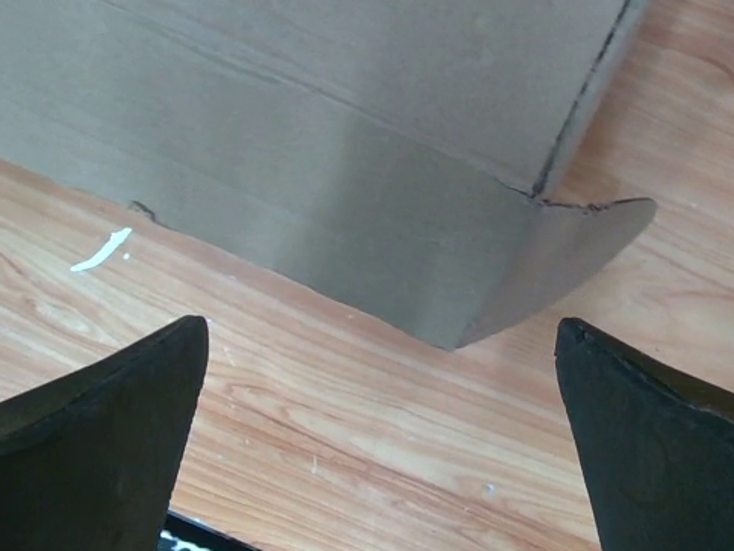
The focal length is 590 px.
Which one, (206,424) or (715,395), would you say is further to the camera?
(206,424)

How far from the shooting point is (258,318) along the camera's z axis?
0.233 m

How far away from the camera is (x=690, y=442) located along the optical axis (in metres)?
0.083

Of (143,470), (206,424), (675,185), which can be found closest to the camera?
(143,470)

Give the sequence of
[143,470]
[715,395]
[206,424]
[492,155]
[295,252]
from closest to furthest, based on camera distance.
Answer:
[715,395] < [143,470] < [492,155] < [295,252] < [206,424]

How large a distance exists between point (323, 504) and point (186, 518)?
0.068 metres

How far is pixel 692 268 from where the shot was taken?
0.641 ft

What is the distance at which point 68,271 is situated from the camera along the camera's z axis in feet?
0.798

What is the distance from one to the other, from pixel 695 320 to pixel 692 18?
0.099 metres

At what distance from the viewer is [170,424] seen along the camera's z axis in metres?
0.129

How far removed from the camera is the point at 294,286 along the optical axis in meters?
0.225

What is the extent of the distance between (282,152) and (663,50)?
0.123 m

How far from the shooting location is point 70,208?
233 millimetres

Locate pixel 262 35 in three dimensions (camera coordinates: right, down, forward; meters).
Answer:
(-0.025, -0.057, 0.138)

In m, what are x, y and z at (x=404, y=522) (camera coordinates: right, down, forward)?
(0.016, 0.104, 0.251)

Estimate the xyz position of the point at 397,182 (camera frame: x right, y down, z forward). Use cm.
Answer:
(0.7, -2.3, 14.4)

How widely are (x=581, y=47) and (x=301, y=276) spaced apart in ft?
0.300

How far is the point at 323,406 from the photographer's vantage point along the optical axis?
0.241 m

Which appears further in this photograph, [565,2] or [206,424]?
[206,424]

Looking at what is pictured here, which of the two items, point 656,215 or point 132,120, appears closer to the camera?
point 132,120

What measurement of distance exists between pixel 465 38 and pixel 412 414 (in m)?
0.150

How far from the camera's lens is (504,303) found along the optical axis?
16.2 centimetres

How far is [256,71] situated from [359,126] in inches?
1.11
